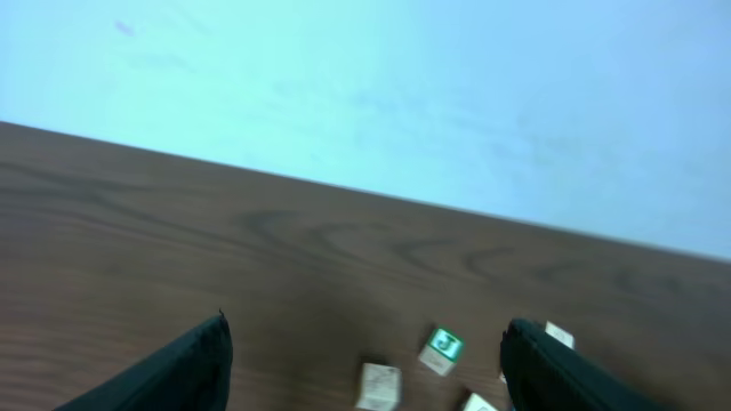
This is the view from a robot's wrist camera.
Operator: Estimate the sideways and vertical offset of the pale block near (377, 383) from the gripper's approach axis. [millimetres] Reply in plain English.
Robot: Aligning the claw with the pale block near (377, 383) in the tool frame takes 9 millimetres to the right and 211 millimetres down.
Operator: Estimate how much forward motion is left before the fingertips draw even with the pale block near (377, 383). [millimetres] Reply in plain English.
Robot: Along the gripper's pointing direction, the pale block near (377, 383) lies ahead of the fingertips by 154 millimetres.
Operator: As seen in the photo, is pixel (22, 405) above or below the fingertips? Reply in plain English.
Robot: In the photo, pixel (22, 405) is below the fingertips.
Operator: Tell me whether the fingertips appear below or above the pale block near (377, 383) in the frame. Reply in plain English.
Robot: The fingertips appear above the pale block near (377, 383) in the frame.
